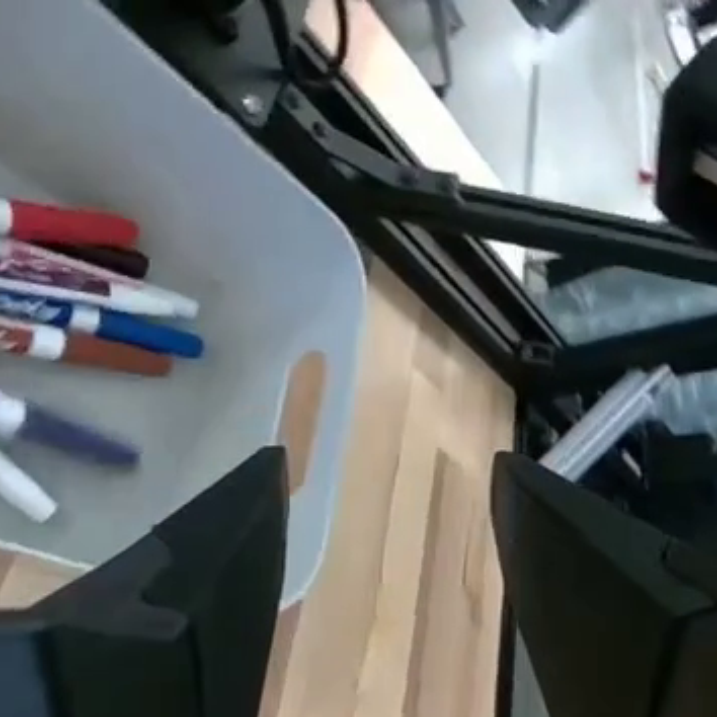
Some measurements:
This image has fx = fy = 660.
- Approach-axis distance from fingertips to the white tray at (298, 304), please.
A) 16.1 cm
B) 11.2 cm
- A)
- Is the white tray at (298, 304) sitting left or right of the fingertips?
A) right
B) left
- B)
